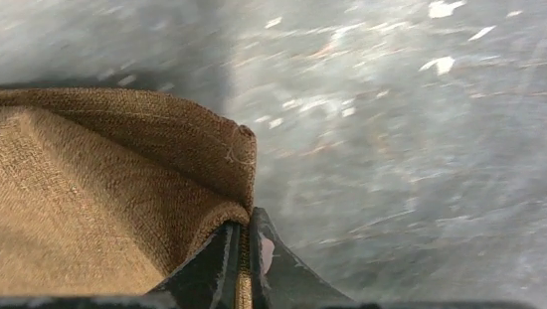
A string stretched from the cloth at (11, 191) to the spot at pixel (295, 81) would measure 11cm.
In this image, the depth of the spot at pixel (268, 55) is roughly 16cm.
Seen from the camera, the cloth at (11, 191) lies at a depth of 15cm.
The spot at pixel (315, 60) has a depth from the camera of 16cm.
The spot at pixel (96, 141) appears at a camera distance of 15cm.
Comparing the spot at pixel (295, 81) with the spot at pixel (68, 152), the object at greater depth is the spot at pixel (295, 81).
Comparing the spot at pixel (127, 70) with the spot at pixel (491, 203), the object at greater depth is the spot at pixel (491, 203).
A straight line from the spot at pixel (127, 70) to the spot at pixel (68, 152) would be 4cm long.
